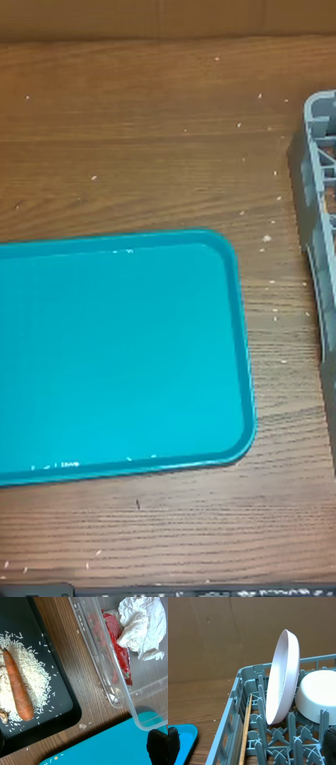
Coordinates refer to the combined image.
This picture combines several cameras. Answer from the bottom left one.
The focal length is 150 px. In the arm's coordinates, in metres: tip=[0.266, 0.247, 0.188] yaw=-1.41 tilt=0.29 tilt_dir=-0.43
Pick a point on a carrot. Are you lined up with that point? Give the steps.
Carrot: at (17, 690)
Where the gripper would land: (58, 677)
Gap right in the picture ~ -0.068 m
Gap up in the picture ~ -0.016 m
Picture right, in the arm's axes = (cos(yaw), sin(yaw)) = (cos(-1.41), sin(-1.41)) = (0.160, -0.987)
Picture up, in the arm's axes = (-sin(yaw), cos(yaw)) = (0.987, 0.160)
Move = gap right * picture right + gap up * picture up = -0.068 * (0.160, -0.987) + (-0.016) * (0.987, 0.160) = (-0.027, 0.065) m
Goal = tip + move = (0.266, 0.247) + (-0.027, 0.065) = (0.239, 0.312) m
Distance to move = sqrt((-0.027)**2 + 0.065**2) = 0.070 m
Lined up (within 0.02 m)? 0.070 >= 0.02, so no
